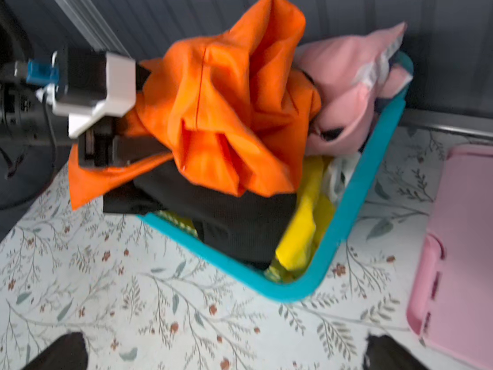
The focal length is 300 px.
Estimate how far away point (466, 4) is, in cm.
26.2
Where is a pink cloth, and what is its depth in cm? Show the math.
Location: (345, 72)
Opposite edges: (348, 35), (363, 143)
Size in pixels = √((363 - 348)² + (143 - 35)²) = 109 px
True size ≈ 9.0 cm
Distance from the camera = focal length · true size / size in pixels = 300 · 9.0 / 109 = 24.8 cm
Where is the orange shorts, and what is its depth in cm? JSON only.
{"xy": [230, 113], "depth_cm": 18.4}
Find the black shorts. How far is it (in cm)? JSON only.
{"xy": [230, 205], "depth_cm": 24.0}
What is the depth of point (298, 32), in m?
0.220
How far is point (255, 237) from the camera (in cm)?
23.8
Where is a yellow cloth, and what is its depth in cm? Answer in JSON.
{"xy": [303, 215], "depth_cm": 24.9}
